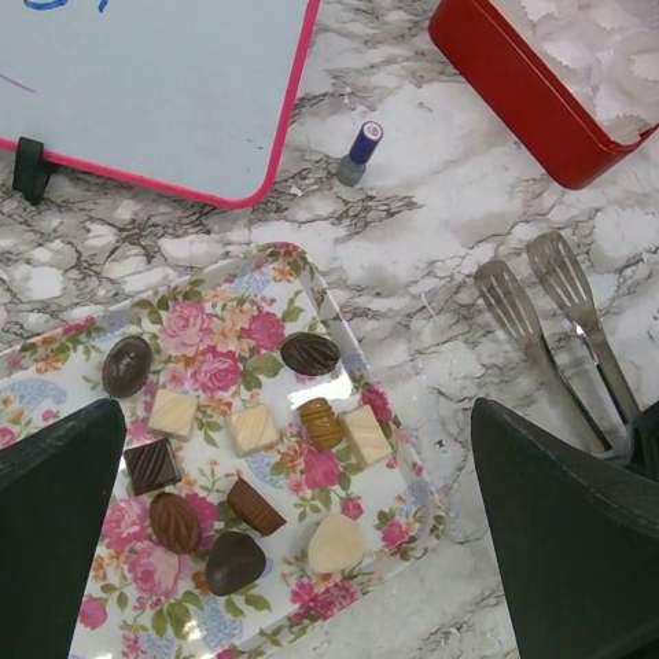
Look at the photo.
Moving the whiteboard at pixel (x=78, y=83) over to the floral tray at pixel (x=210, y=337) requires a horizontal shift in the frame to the right.
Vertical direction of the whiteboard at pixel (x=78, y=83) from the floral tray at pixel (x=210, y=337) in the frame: up
